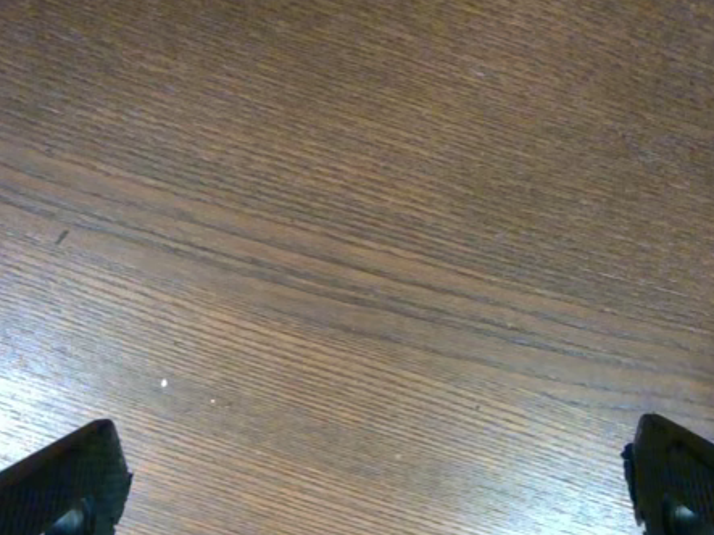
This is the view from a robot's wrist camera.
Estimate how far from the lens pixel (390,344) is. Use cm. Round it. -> 18 cm.
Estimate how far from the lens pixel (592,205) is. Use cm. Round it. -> 16 cm.
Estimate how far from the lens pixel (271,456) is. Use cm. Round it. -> 19 cm.
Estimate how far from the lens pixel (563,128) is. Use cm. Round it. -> 16 cm.
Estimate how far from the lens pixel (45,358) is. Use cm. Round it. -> 19 cm.
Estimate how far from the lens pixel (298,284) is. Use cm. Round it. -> 18 cm.
